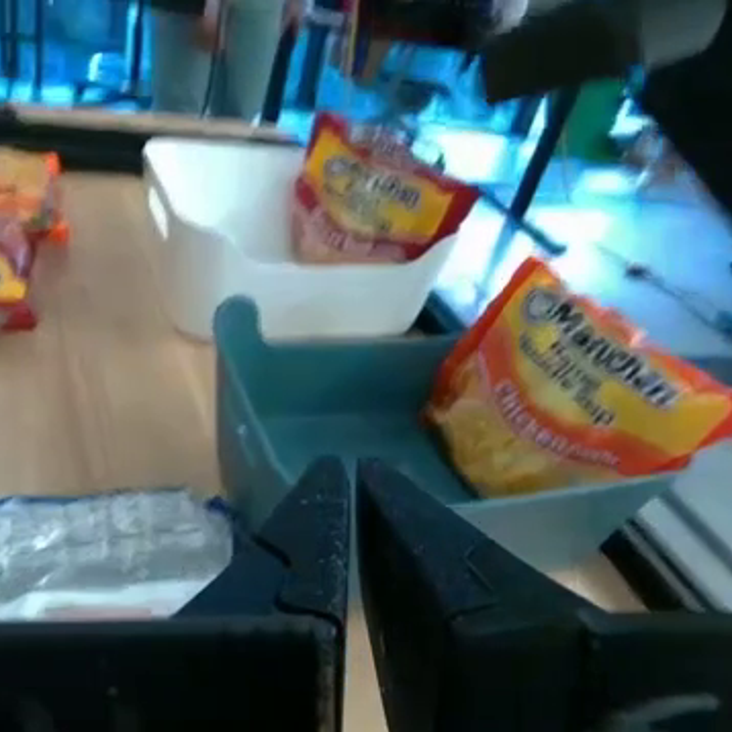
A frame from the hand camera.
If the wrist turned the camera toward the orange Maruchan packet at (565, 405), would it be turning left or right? right
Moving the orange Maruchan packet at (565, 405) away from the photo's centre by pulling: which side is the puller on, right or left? right
